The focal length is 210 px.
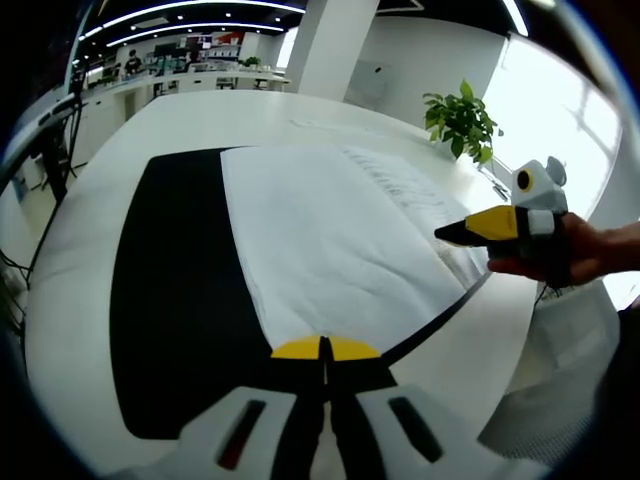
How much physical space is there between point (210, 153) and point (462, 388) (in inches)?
15.44

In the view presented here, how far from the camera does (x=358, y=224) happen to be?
0.683 ft

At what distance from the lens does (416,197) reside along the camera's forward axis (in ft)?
0.956

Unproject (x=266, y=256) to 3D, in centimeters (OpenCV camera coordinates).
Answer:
(-4.2, 1.2, 15.6)

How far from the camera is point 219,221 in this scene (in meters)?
0.170

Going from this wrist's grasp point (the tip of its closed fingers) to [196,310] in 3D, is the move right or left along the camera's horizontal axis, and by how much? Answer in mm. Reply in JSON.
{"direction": "left", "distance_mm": 84}

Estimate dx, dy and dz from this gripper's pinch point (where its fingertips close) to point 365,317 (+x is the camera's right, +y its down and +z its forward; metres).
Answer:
(0.027, -0.004, 0.024)

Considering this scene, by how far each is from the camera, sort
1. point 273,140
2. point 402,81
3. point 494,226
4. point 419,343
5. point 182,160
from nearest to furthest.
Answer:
1. point 494,226
2. point 419,343
3. point 182,160
4. point 273,140
5. point 402,81

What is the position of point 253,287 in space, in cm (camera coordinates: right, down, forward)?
(-4.7, 3.2, 13.6)

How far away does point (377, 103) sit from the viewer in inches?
104.91

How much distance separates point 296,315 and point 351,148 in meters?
0.325

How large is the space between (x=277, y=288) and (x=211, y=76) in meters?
2.321

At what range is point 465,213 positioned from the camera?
1.053ft

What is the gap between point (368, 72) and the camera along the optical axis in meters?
2.533

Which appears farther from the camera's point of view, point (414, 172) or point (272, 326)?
point (414, 172)

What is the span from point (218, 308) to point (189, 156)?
0.229 metres

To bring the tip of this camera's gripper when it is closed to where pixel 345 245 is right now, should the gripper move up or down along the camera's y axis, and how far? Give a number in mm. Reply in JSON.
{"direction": "up", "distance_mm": 54}

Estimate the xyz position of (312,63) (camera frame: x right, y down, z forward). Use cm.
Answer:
(-12.4, -223.1, 197.0)

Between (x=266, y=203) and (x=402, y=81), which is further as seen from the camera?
(x=402, y=81)

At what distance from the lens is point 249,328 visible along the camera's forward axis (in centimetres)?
11.7

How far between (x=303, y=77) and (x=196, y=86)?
1.358 metres

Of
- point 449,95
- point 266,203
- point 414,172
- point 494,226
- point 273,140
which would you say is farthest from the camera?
point 449,95

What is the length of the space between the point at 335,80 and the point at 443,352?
3.154m

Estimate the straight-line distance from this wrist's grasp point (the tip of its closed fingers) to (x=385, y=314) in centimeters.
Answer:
5.2

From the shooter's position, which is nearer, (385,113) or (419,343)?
(419,343)

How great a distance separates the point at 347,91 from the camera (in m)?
2.978

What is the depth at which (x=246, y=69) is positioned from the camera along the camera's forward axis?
10.975 ft
